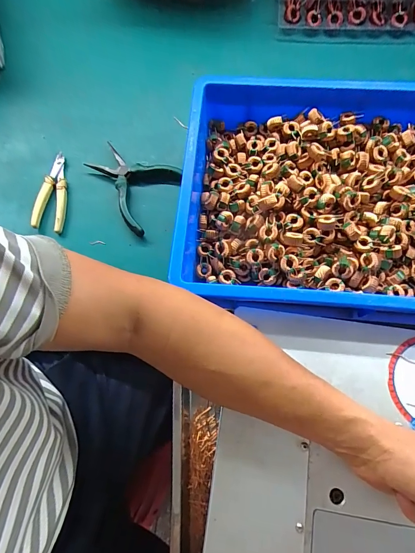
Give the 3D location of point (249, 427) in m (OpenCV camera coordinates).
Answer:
(0.042, 0.153, 0.331)

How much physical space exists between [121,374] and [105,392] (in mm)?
31

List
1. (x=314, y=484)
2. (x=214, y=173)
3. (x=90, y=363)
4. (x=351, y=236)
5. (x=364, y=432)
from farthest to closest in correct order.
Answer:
(x=90, y=363)
(x=214, y=173)
(x=351, y=236)
(x=314, y=484)
(x=364, y=432)

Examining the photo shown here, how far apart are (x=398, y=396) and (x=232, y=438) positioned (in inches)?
6.84

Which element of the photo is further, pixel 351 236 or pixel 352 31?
pixel 352 31

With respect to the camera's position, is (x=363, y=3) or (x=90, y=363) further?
(x=363, y=3)

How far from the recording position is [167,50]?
0.603 meters

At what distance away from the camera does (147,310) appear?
298 millimetres

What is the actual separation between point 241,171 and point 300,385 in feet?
0.894

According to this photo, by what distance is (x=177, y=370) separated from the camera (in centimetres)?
31.2

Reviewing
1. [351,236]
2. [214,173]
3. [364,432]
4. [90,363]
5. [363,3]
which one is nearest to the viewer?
[364,432]

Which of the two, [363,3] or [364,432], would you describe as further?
[363,3]

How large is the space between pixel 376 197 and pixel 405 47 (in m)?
0.341

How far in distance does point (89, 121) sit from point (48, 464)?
47.5 cm

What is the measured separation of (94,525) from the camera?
44.4 centimetres

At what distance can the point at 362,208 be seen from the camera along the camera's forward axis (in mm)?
401

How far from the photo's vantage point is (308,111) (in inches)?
16.89

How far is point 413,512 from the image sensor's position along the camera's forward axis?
0.277 meters

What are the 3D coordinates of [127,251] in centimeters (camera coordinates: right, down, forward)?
(-10.8, -3.3, 43.9)

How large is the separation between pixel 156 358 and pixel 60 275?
117 millimetres

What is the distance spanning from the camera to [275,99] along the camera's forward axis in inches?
16.60

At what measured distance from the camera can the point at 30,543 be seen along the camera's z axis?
1.022ft

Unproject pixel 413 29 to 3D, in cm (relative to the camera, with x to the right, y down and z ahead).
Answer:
(32.8, -39.2, 52.0)
